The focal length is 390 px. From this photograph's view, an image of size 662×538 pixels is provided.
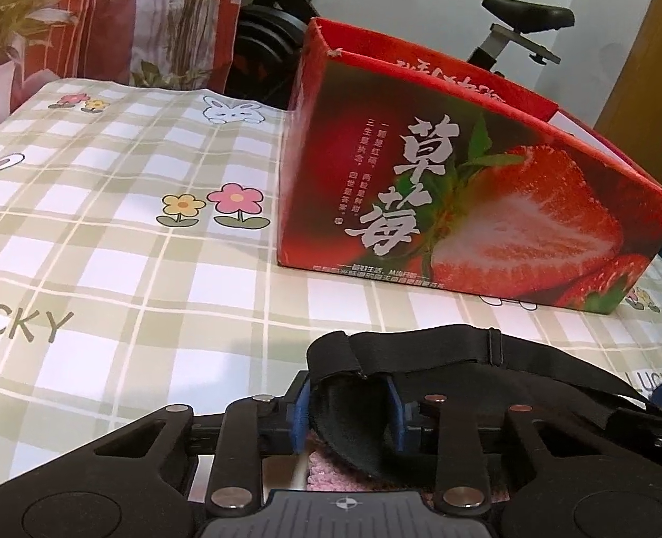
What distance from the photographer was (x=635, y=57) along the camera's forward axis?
52.4cm

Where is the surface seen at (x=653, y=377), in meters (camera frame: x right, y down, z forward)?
(0.277, 0.090, 0.244)

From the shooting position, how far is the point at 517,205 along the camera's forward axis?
0.21 metres

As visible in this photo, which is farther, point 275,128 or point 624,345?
point 275,128

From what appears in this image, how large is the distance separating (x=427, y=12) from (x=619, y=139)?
759 millimetres

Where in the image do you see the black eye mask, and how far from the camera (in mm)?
(355,438), 135 mm

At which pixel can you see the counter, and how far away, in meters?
(107, 269), 0.196 meters

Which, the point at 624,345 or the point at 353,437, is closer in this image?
the point at 353,437

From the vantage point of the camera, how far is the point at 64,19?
0.36m

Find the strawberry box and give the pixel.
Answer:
(460, 195)

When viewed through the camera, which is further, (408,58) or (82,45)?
(82,45)

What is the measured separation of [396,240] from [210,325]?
114 mm

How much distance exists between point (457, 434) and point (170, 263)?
7.27 inches

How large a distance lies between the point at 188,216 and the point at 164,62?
600 mm

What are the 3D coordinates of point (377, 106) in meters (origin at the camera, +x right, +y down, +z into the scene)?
(0.021, -0.076, 0.173)

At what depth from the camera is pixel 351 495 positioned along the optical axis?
0.196 ft

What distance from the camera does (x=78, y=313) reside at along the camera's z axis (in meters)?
0.17

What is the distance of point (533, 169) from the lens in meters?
0.20

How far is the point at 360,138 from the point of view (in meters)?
0.18

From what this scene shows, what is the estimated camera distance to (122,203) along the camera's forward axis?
0.792 ft
